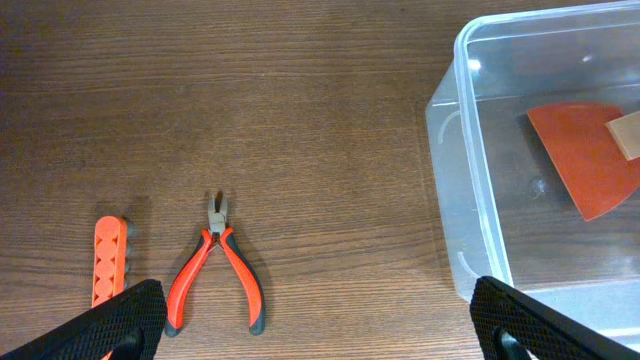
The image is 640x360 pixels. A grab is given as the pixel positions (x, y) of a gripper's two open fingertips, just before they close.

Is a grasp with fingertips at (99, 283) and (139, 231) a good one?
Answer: No

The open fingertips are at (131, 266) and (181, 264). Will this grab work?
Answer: No

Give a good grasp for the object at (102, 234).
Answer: [[89, 256], [150, 257]]

